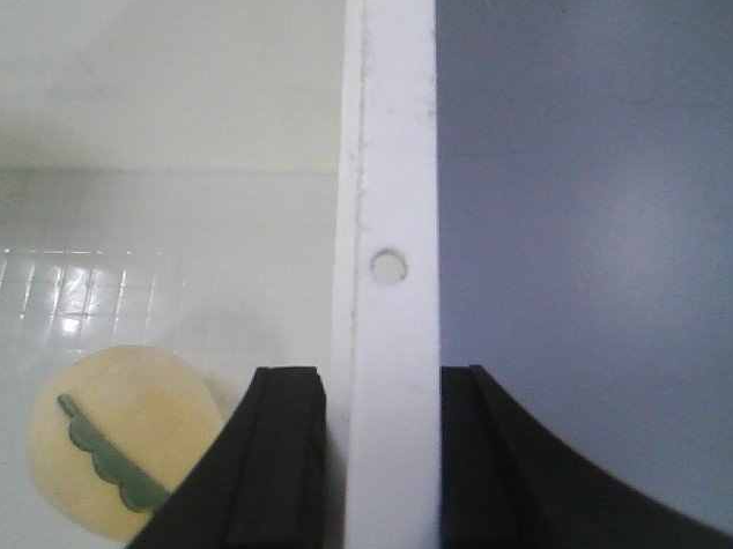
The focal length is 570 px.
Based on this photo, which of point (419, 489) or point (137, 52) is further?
point (137, 52)

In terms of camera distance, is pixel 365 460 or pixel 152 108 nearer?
pixel 365 460

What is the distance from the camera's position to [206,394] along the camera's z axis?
0.28m

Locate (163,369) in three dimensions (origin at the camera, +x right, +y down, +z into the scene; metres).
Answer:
(-0.103, 0.048, 0.294)

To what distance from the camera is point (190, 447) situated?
0.915ft

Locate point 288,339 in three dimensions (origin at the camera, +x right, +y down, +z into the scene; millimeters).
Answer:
(-42, 35, 310)

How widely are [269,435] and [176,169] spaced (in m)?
0.29

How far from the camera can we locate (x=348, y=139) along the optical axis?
0.11 meters

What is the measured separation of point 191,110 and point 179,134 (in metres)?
0.03

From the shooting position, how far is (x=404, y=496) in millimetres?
81

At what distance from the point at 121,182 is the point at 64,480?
0.573 ft

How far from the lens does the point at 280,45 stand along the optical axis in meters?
0.25

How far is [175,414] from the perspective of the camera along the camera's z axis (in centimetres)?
28.7

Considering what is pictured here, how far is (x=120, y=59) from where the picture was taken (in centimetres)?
26.4

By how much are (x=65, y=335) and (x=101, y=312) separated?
21 mm

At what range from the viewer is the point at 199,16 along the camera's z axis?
0.25 meters

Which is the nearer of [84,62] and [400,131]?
[400,131]

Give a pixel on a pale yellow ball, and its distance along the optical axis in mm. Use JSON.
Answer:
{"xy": [163, 409], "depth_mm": 285}
